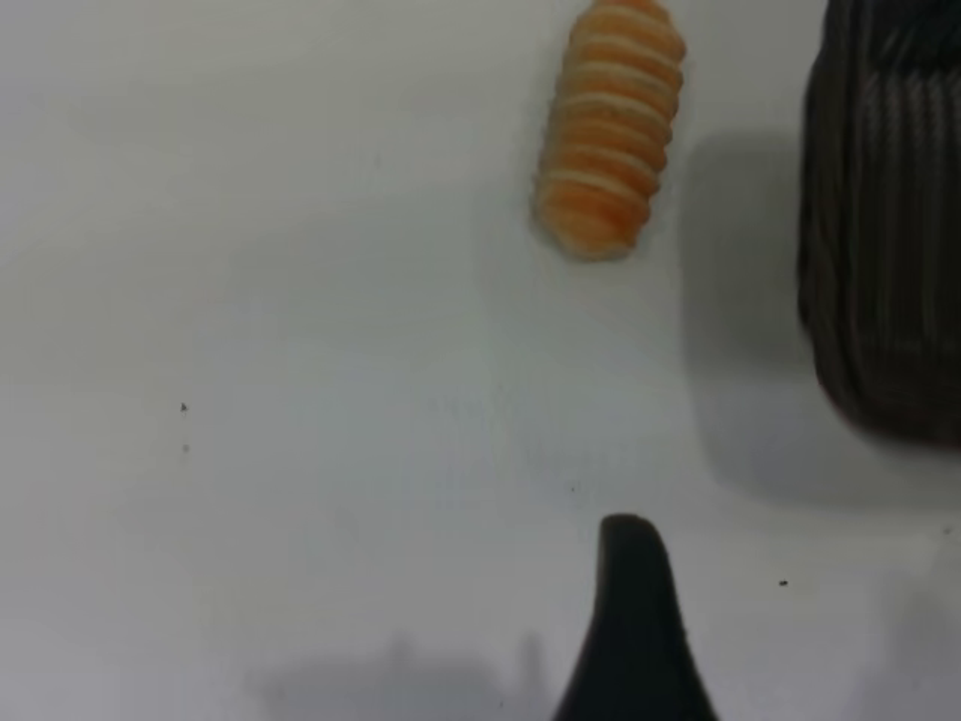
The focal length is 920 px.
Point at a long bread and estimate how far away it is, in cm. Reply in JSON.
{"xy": [608, 126], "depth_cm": 46.4}
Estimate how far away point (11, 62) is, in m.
0.50
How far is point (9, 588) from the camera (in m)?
0.42
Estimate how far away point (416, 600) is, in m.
0.42
